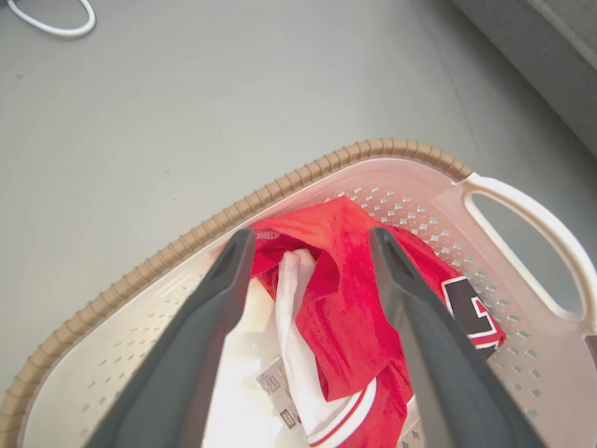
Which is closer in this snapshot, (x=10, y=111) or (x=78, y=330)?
(x=78, y=330)

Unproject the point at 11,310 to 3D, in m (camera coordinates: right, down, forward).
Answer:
(-0.267, 0.081, 0.293)

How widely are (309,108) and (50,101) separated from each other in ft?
0.92

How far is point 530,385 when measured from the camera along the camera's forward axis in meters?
0.19

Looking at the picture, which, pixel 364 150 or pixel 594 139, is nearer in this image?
pixel 364 150

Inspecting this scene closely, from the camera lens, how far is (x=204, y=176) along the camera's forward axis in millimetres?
320

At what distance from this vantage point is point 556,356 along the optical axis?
17.4 cm

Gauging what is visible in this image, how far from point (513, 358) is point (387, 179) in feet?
0.52

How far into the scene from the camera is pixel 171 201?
1.031ft

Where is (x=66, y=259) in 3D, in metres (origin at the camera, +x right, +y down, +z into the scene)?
(-0.221, 0.034, 0.302)

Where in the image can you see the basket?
(310, 168)

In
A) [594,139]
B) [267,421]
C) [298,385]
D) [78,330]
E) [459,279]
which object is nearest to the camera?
[78,330]

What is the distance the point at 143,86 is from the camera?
339mm

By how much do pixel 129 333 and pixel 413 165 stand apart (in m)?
0.23

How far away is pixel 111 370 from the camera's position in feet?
0.69

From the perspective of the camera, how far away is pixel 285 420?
0.26 metres

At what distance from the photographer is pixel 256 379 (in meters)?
0.27

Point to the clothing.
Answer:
(346, 310)

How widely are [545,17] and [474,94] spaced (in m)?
0.10
